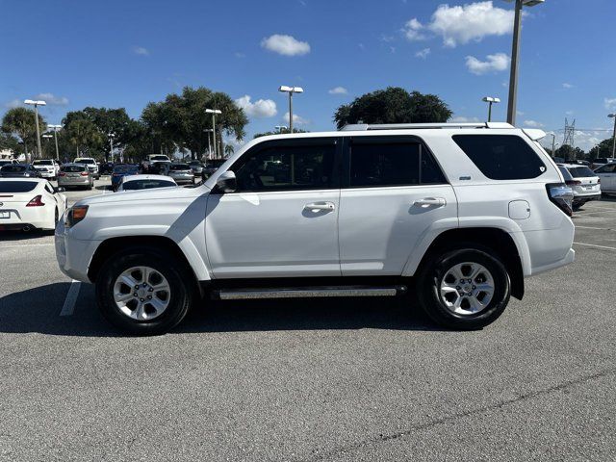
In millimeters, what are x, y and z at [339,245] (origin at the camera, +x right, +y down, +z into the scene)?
(293, 140, 4605)

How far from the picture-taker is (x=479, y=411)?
10.6ft

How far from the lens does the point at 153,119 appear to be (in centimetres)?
5853

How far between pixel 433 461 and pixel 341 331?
83.3 inches

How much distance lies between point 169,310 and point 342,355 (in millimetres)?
1693

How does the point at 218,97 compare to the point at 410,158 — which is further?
the point at 218,97

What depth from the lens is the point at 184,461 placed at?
2754 millimetres

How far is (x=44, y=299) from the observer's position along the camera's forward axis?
598 centimetres

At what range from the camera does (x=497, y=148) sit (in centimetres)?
483

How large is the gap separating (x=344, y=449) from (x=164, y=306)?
8.14 ft

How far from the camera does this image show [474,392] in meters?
3.51

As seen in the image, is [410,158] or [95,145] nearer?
[410,158]

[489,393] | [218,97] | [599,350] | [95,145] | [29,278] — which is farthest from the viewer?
[95,145]

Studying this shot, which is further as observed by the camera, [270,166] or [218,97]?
[218,97]

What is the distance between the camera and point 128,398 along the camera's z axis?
3.48 m

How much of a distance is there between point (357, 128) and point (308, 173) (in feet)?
2.44

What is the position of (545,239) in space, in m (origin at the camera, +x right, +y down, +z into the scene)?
(2.28, 0.08, 4.72)

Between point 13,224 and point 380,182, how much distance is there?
8.80 meters

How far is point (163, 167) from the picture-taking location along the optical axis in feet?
109

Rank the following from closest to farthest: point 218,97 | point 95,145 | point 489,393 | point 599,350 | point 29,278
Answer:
1. point 489,393
2. point 599,350
3. point 29,278
4. point 218,97
5. point 95,145

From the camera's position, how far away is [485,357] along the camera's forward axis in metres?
4.12

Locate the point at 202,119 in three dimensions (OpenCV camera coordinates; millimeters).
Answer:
(-11996, -12654, 55875)

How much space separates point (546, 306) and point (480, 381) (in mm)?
2341
